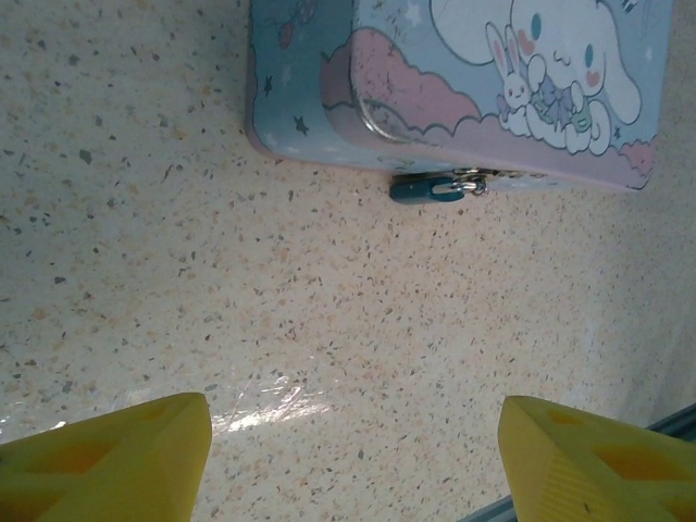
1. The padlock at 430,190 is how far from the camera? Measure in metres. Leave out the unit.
0.184
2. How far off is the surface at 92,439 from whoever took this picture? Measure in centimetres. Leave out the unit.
7.0
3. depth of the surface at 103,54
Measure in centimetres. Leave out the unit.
13.3
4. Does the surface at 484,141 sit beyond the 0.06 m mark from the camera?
Yes
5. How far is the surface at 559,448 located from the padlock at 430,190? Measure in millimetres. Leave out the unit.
131
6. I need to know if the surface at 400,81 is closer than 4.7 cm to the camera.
No
